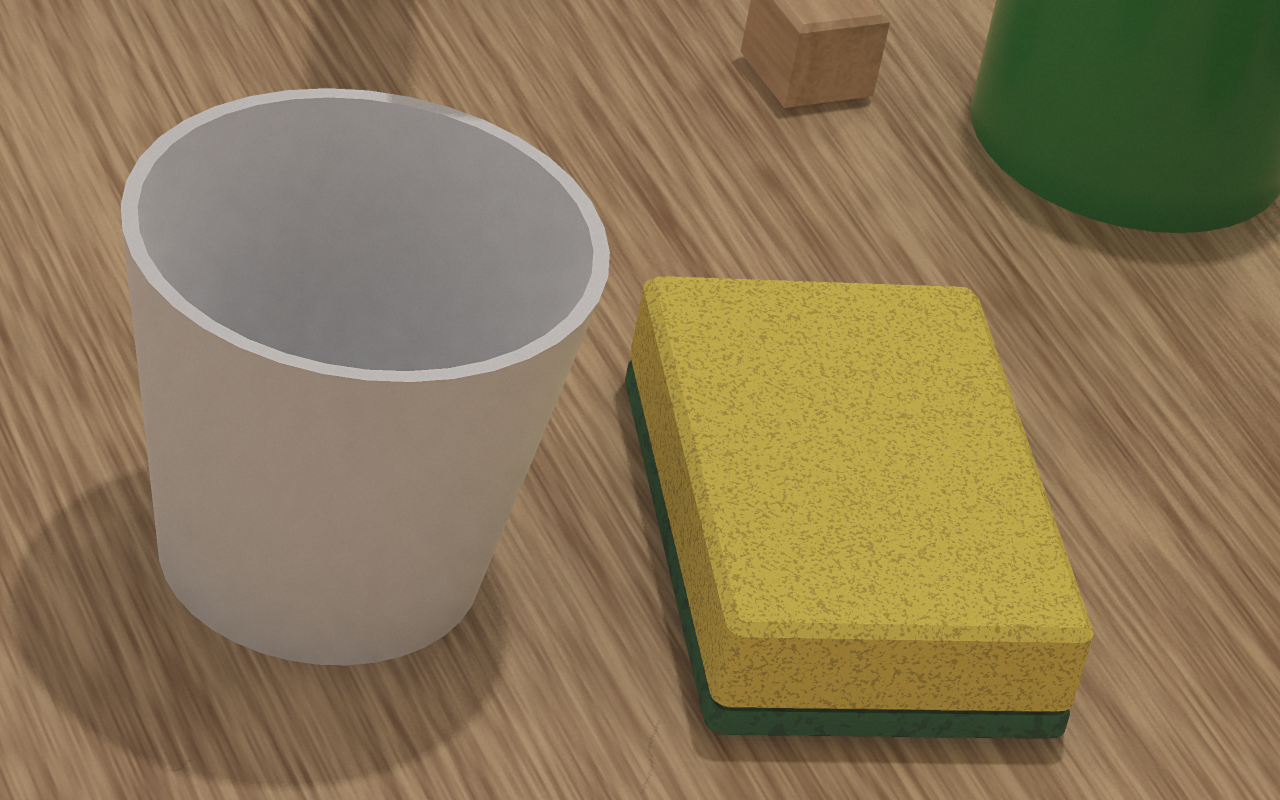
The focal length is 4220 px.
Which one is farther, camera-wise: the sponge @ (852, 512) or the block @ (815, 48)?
the block
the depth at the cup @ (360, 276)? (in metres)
0.809 m
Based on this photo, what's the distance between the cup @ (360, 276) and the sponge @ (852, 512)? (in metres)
0.105 m
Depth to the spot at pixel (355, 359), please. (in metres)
0.817 m
